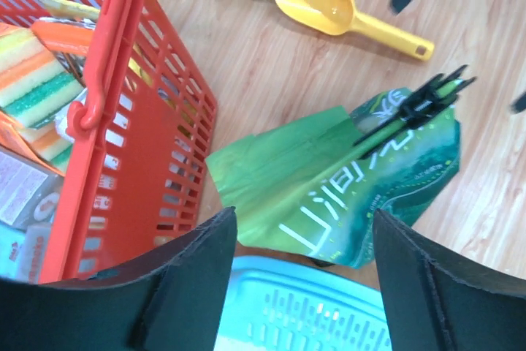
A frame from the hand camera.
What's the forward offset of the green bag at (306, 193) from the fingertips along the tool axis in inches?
1.9 inches

